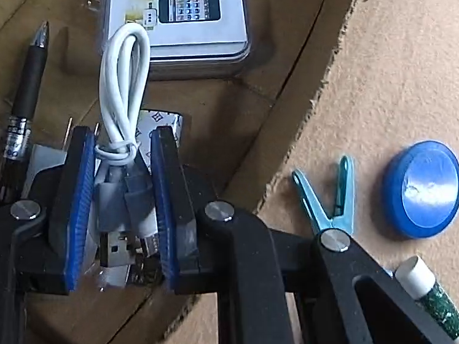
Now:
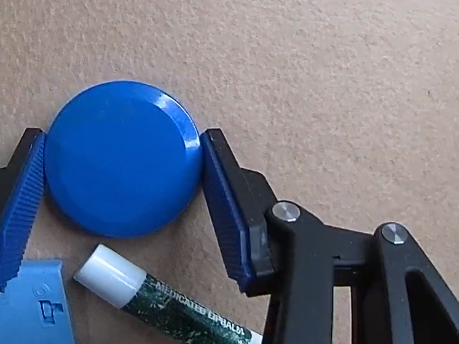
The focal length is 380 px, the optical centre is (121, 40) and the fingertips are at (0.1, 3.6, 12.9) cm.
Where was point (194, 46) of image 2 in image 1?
out of view
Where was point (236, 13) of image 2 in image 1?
out of view
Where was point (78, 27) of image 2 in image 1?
[416, 112]
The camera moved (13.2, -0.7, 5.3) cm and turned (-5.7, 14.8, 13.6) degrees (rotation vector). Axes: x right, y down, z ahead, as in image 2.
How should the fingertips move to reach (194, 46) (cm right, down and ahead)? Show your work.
Match in image 1: out of view, so can't triangulate
Estimated depth: about 13.6 cm
Right of the camera = (x - centre x) * depth / focal length = (194 - 121) * 13.6 / 380 = 2.6 cm
Down from the camera = (y - centre y) * depth / focal length = (46 - 40) * 13.6 / 380 = 0.2 cm
Offset = (right, down, depth) - fingertips = (2.6, 0.2, 13.6) - (0.1, 3.6, 12.9) = (2.5, -3.4, 0.7) cm
Between the fingers? no
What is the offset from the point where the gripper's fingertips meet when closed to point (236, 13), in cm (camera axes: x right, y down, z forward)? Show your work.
Match in image 1: out of view, so can't triangulate
Estimated depth: about 14.0 cm
Right of the camera: about 4.4 cm
Down from the camera: about -1.0 cm
Offset = (right, down, depth) - fingertips = (4.4, -1.0, 14.0) - (0.1, 3.6, 12.9) = (4.3, -4.6, 1.1) cm
Between the fingers? no
